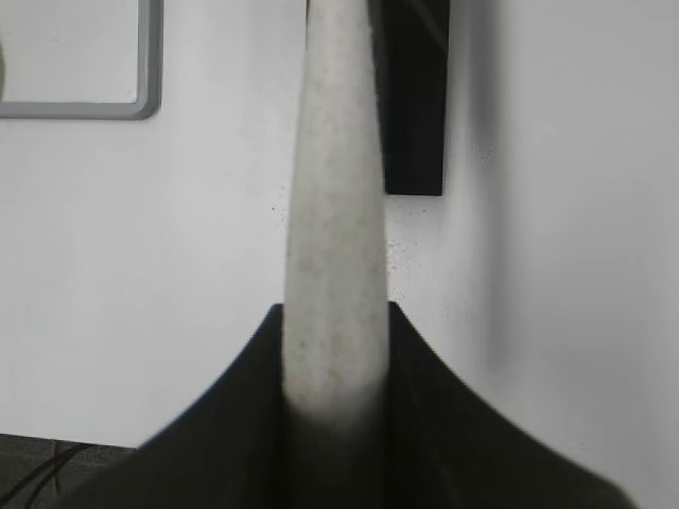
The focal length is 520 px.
[request] Is the surface at column 559, row 74 less than 50 cm from the camera?
[reply] yes
[request] need distance the surface at column 107, row 375 to the surface at column 326, row 339
Report lengths in centimeters. Roughly is fine.
[reply] 28
[request] If I'm looking through this camera, how far away is the surface at column 368, row 208, in centimeters? Roughly is fine.
[reply] 9
[request] the surface at column 107, row 375 vs the surface at column 326, row 339, which is further away
[reply] surface at column 107, row 375
[request] What distance is there between the surface at column 498, row 37 and the surface at column 186, row 134, in centimeters? Roughly is fine.
[reply] 18
